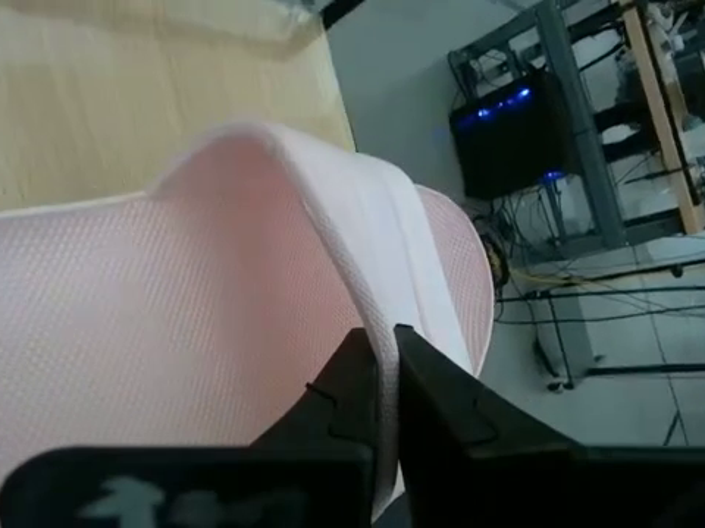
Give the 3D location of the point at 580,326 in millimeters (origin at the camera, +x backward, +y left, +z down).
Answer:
(-2665, -1257, 346)

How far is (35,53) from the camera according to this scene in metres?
0.139

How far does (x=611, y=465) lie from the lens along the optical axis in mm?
35

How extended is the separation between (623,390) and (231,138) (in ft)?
12.222

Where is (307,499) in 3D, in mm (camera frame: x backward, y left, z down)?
(-35, 3, 18)

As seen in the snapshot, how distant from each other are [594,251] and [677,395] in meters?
2.333

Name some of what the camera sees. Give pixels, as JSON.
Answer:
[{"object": "held pink slide", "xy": [82, 338]}]

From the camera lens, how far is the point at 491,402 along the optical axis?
0.227 feet

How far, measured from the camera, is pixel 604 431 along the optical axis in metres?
2.938

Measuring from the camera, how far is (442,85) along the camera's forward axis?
2.464 meters

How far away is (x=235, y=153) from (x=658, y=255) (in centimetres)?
262.2

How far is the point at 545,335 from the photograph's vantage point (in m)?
2.542

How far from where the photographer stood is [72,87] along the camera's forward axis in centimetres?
14.5

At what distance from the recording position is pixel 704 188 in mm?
2095

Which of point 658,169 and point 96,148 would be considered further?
point 658,169

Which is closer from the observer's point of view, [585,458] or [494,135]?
[585,458]

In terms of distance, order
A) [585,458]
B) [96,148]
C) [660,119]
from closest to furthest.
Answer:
[585,458], [96,148], [660,119]

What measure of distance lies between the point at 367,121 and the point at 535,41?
1.077 meters
